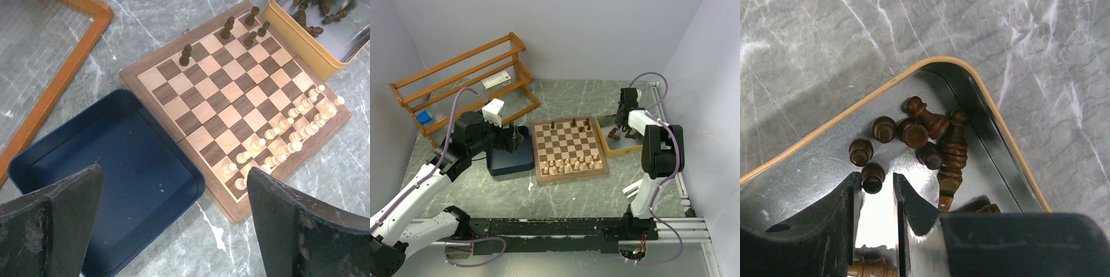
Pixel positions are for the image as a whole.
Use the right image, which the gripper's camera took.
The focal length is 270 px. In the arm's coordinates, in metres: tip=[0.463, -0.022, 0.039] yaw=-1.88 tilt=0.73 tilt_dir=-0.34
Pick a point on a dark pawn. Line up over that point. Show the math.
Dark pawn: pixel (872, 176)
Where the gripper would land: (877, 177)
Error right in the image ≈ -0.003 m
Error up in the image ≈ -0.001 m
Image right, in the arm's axes = (cos(yaw), sin(yaw)) = (cos(-1.88), sin(-1.88)) = (-0.304, -0.953)
Image up, in the arm's axes = (-sin(yaw), cos(yaw)) = (0.953, -0.304)
Move = error right · image right + error up · image up = -0.003 · (-0.304, -0.953) + (-0.001) · (0.953, -0.304) = (0.000, 0.003) m
Goal = tip + move = (0.463, -0.022) + (0.000, 0.003) = (0.463, -0.019) m
Length of the move = √(0.000² + 0.003²) = 0.003 m
Lined up already (within 0.02 m)? 0.003 < 0.02, so yes
